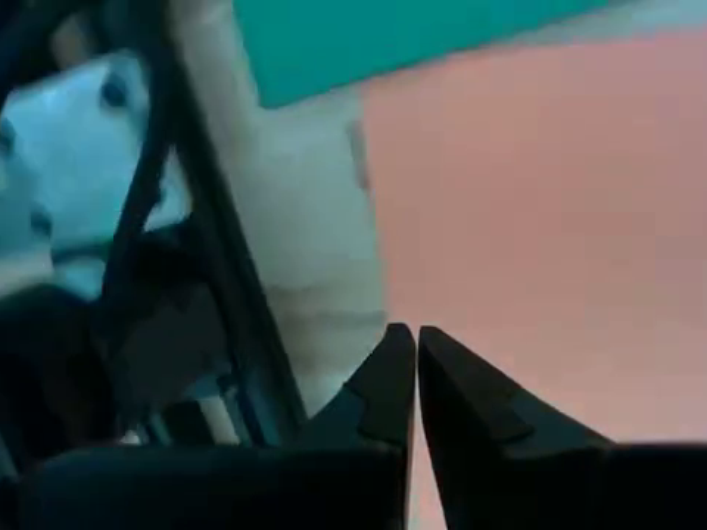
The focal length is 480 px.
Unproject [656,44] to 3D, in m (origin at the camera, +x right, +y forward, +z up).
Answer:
(0.071, 0.108, 0.052)

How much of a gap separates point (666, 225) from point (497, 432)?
9.4 centimetres

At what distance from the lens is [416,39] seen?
12.9 centimetres

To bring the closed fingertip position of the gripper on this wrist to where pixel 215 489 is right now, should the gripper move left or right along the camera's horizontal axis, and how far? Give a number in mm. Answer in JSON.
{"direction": "left", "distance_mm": 25}

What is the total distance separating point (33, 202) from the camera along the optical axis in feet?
0.572

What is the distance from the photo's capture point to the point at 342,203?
0.155 metres

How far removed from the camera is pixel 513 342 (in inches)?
5.91

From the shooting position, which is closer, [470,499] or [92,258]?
[470,499]

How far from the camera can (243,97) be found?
15.5 cm

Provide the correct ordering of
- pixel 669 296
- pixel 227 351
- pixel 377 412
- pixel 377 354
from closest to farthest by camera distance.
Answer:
pixel 377 412, pixel 377 354, pixel 669 296, pixel 227 351

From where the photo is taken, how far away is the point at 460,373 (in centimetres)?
7.8

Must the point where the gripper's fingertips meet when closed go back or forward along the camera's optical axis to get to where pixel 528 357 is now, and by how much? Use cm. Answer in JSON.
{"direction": "forward", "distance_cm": 4.1}

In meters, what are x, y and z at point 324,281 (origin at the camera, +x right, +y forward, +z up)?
(-0.010, 0.168, -0.006)

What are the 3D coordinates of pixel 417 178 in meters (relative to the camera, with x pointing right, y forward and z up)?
(0.019, 0.143, 0.026)

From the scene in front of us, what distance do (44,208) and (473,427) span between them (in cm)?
17.1

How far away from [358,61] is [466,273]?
0.070 metres

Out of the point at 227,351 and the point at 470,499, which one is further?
the point at 227,351

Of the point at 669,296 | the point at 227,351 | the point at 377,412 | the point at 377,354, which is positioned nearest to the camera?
the point at 377,412

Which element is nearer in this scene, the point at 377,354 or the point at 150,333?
the point at 377,354

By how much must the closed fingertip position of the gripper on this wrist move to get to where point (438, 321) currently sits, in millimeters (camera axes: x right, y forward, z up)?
(13, 49, 1)

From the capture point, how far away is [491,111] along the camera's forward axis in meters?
0.128

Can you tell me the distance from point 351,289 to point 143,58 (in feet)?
0.314

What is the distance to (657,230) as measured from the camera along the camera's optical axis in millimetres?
122

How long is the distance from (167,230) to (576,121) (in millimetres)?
127

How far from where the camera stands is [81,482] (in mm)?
35

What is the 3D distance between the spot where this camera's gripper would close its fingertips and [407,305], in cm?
5.1

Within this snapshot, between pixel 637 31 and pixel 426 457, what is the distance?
153 mm
